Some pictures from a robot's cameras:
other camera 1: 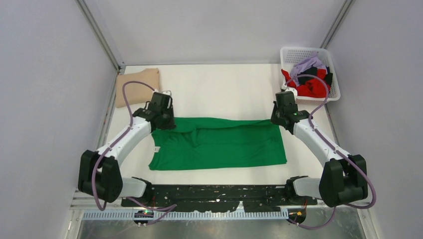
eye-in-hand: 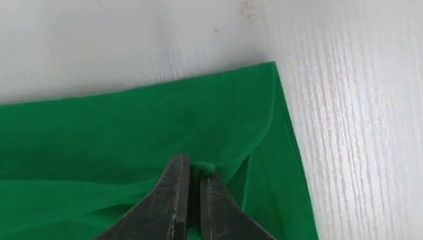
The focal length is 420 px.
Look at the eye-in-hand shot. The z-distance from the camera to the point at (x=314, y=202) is 24.7 cm.
